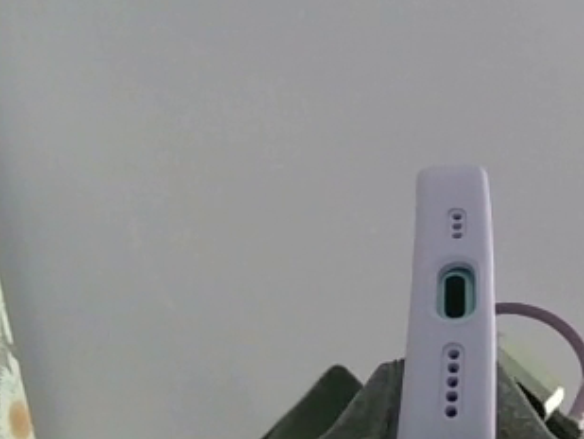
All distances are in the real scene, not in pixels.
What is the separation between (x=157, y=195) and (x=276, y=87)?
16.0 centimetres

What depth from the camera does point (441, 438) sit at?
9.3 centimetres

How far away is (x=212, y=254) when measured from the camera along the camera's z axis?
851 mm

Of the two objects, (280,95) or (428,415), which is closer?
(428,415)

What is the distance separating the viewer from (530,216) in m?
0.801

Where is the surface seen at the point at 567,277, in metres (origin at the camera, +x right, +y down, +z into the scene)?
(0.281, 0.058, 0.795)

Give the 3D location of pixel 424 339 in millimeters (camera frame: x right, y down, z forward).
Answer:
(18, 16, 106)

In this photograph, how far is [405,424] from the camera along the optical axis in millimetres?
97

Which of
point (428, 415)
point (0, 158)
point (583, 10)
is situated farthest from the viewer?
point (0, 158)

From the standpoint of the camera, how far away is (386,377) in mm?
128

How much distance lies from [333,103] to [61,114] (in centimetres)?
26.7

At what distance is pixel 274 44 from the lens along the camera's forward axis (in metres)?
0.840

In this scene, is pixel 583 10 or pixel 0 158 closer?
pixel 583 10

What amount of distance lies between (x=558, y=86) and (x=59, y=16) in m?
0.496

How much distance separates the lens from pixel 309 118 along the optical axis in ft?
2.743

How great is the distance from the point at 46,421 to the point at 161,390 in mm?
119

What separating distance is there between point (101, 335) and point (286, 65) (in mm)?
329

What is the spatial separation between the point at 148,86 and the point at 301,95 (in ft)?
0.494

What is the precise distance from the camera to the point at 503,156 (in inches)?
31.71

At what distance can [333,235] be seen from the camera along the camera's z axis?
0.834 m

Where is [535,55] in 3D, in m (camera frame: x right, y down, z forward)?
(0.245, -0.165, 0.799)

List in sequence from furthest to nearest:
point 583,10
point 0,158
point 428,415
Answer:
point 0,158, point 583,10, point 428,415
